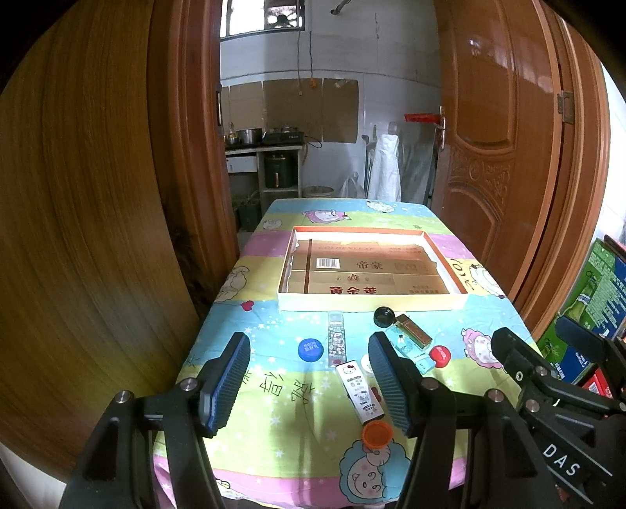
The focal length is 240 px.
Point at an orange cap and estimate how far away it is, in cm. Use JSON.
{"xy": [376, 434], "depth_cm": 19.3}
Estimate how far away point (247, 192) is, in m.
1.973
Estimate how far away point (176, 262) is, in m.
0.276
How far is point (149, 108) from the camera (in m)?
0.209
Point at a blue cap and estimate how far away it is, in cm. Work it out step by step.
Pixel: (309, 349)
Opposite edges: (298, 350), (323, 350)
Size in pixels = 323 - 298 = 25 px
True size: about 3.0 cm
Depth = focal length * true size / size in pixels = 240 * 3.0 / 25 = 28.8 cm
